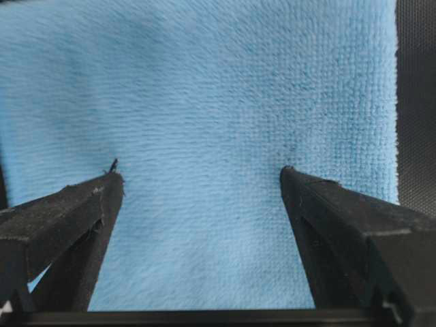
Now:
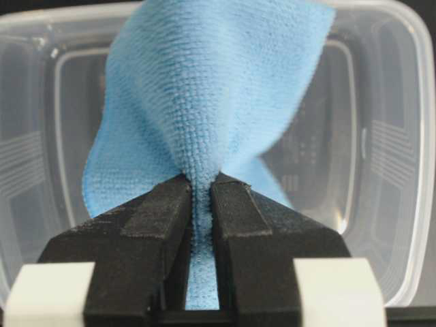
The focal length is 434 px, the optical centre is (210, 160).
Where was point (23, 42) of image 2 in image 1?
out of view
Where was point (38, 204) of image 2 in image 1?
out of view
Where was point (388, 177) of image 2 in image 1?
out of view
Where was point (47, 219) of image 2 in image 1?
out of view
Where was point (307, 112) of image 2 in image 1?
out of view
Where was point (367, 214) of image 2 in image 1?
out of view
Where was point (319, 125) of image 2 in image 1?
out of view
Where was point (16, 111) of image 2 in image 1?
out of view
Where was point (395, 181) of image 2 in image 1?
out of view
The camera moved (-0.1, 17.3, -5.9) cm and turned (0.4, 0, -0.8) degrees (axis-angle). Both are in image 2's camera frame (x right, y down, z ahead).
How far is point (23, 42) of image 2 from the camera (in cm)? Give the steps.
Same point in image 1: out of view, so can't triangulate
Depth ≈ 23.7 cm
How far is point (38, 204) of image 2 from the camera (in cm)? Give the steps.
Same point in image 1: out of view, so can't triangulate
Depth ≈ 25.9 cm
